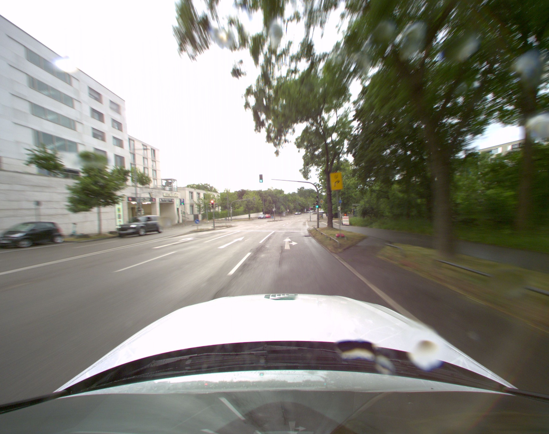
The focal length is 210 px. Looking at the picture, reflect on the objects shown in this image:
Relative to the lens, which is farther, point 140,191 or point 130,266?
point 140,191

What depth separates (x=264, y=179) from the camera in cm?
2296

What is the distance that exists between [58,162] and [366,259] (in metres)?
30.5

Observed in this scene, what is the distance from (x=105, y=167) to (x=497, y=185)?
31135 millimetres

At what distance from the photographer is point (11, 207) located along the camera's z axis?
17.1 meters

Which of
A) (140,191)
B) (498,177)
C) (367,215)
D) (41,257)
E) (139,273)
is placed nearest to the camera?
(139,273)

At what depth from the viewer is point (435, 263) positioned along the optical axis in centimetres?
481

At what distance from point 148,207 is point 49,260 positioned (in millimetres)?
43885

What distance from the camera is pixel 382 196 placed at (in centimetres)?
2682

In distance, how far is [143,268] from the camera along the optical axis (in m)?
6.07

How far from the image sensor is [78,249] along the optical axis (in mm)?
10865

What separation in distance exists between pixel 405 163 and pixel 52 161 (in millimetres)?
31151

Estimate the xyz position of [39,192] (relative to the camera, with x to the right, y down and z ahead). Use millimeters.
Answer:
(-22302, -2157, 19162)

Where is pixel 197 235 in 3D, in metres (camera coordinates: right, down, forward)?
(-6.28, 1.50, 15.99)

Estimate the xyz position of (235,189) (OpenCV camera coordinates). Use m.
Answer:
(-14.37, -8.72, 68.52)

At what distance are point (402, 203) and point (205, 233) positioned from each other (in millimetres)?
15731

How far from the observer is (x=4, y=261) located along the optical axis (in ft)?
26.8

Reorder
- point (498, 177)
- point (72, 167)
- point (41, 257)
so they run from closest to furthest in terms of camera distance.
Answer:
point (41, 257)
point (498, 177)
point (72, 167)

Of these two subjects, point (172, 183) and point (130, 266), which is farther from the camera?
point (172, 183)

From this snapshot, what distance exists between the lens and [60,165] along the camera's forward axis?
70.6 feet

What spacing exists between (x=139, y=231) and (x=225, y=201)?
4728 centimetres

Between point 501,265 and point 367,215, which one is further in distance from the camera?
point 367,215

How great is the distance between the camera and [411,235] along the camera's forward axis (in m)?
12.0
